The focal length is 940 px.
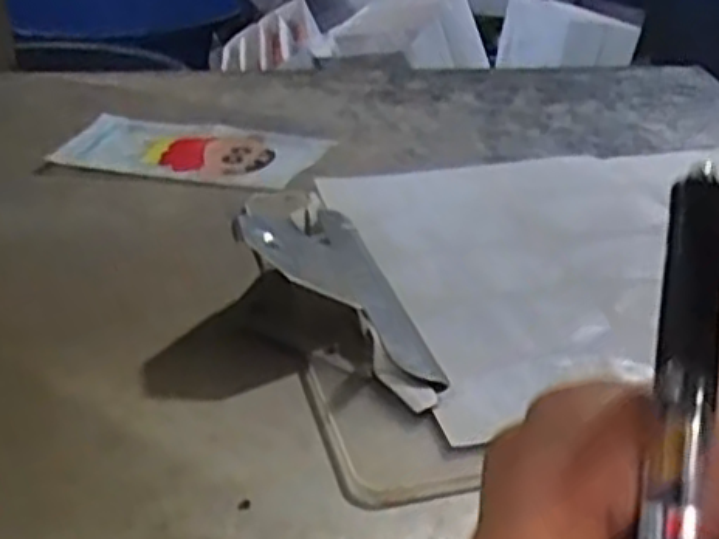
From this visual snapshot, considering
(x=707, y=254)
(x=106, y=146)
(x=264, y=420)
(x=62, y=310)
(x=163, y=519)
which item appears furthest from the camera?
(x=106, y=146)

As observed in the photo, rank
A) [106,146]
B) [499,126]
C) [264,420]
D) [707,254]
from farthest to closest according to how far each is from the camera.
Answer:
1. [499,126]
2. [106,146]
3. [264,420]
4. [707,254]

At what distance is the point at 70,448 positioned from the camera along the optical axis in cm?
29.5

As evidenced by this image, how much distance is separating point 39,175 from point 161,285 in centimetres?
13.7

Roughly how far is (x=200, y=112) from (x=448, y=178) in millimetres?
179

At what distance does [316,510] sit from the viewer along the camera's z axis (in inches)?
10.78

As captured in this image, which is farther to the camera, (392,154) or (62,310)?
(392,154)

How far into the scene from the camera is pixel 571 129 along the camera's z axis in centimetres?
56.7

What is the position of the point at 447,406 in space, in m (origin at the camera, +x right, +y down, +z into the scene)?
(0.029, 0.046, 0.314)

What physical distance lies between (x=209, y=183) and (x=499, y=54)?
1198mm

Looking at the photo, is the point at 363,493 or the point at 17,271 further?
the point at 17,271

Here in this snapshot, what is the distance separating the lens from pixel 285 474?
0.285 metres

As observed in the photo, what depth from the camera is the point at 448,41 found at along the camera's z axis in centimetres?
131.3

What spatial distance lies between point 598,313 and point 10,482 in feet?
0.726

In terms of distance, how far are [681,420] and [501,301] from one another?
0.213 meters

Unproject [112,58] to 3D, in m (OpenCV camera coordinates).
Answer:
(-0.471, -0.403, 1.785)

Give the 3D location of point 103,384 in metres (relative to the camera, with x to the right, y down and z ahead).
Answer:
(-0.091, 0.041, 0.332)

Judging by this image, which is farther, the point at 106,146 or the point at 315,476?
the point at 106,146

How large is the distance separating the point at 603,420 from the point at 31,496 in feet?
0.589

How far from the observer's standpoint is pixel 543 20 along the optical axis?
1650 millimetres

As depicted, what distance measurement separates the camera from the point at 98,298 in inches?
15.31

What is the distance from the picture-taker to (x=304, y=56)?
4.656ft

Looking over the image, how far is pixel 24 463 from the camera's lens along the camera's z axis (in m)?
0.289
